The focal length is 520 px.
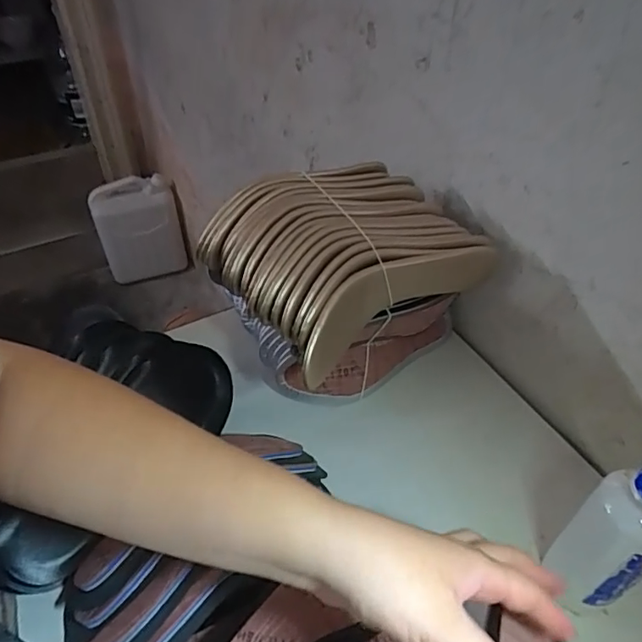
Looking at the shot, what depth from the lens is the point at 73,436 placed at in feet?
0.947

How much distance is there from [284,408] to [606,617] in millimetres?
340

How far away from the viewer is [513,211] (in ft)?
1.608

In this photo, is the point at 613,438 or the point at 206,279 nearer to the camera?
the point at 613,438

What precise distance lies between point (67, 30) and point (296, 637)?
72.26 inches

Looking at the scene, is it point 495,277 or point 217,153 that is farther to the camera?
point 217,153

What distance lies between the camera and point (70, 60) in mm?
1733

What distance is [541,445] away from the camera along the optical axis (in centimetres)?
50.8

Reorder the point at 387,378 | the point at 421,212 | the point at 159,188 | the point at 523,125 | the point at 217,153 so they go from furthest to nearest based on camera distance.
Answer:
the point at 159,188
the point at 217,153
the point at 387,378
the point at 421,212
the point at 523,125

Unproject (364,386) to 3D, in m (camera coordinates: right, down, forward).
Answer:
(0.047, 0.071, 0.558)

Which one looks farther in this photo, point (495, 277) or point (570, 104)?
point (495, 277)

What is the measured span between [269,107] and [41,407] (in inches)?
28.08

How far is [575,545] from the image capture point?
39.3cm

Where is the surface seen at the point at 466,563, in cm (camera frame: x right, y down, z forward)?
(7.4, 12.3, 26.2)

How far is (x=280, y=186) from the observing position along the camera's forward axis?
0.502 meters

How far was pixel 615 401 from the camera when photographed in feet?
1.562

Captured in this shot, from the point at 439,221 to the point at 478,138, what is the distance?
3.65 inches

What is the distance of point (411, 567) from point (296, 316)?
0.734 ft

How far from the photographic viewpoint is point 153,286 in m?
1.891

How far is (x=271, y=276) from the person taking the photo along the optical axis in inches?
17.04

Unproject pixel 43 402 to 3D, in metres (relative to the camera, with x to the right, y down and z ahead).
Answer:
(-0.160, 0.047, 0.299)

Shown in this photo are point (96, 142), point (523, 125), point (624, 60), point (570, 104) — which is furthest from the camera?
point (96, 142)

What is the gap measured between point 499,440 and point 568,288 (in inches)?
6.59
